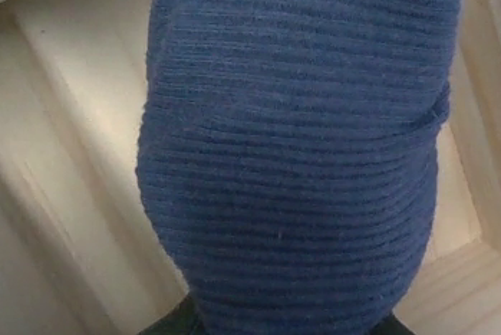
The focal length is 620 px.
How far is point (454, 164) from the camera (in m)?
0.17
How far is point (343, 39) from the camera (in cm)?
8.3
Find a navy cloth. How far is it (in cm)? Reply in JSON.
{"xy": [302, 40], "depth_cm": 8.3}
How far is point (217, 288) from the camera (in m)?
0.09
